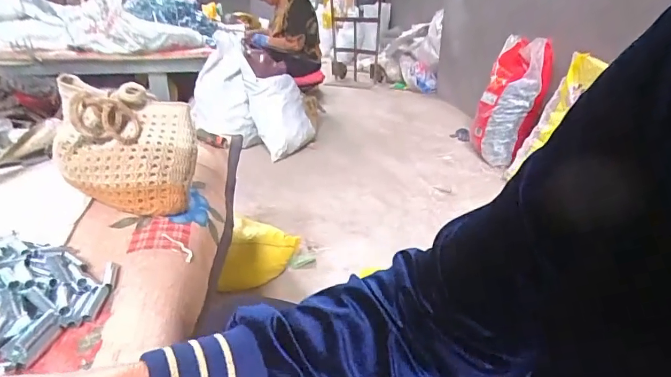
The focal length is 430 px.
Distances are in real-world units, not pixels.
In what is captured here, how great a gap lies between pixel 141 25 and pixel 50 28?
69.1 centimetres

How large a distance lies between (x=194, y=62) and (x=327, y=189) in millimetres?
1192

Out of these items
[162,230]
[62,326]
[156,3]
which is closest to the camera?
[62,326]

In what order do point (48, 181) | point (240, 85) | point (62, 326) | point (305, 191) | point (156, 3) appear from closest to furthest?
point (62, 326) < point (48, 181) < point (305, 191) < point (240, 85) < point (156, 3)

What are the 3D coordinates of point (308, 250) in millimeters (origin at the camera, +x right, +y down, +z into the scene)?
(-93, 214, 1476)

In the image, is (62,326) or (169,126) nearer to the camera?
(62,326)

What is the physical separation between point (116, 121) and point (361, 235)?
1247 mm

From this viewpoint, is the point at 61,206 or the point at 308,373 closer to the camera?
the point at 308,373

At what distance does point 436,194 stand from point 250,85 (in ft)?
3.566

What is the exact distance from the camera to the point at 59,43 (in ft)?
7.913

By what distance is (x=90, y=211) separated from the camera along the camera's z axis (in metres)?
0.616

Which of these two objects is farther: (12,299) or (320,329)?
(12,299)

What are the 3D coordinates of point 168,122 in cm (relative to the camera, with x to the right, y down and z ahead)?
(-23.8, -9.5, 61.1)

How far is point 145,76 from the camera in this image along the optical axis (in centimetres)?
240.5

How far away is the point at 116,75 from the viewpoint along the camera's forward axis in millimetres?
2283

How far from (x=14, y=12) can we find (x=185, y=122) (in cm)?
233.3

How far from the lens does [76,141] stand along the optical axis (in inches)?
23.10

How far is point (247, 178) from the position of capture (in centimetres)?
188.5

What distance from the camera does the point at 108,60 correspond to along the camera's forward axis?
219.5cm

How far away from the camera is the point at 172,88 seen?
101.85 inches

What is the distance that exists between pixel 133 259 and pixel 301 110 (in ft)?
6.888

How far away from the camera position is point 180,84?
8.402ft

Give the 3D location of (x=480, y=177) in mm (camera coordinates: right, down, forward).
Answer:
(714, -57, 2118)
